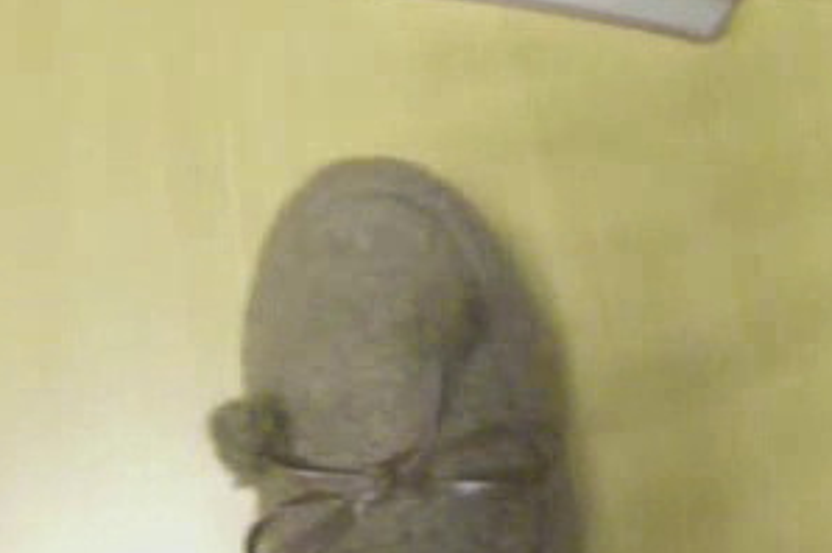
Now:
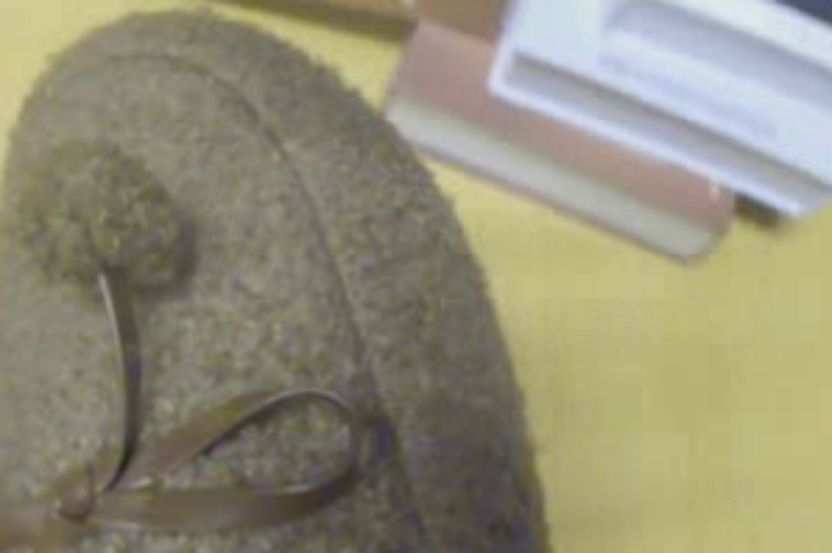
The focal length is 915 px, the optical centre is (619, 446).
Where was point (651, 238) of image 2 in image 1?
[653, 19]
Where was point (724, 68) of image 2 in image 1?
out of view
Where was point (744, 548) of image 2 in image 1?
out of view
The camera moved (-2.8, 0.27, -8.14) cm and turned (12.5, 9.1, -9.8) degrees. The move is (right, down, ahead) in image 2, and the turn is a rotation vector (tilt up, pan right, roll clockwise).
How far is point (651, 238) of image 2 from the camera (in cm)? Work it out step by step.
Match in image 1: (653, 19)
Lens distortion: too large to triangulate
Estimated depth ≈ 41.3 cm
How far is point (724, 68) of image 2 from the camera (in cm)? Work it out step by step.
Match in image 1: out of view, so can't triangulate
Estimated depth ≈ 36.6 cm
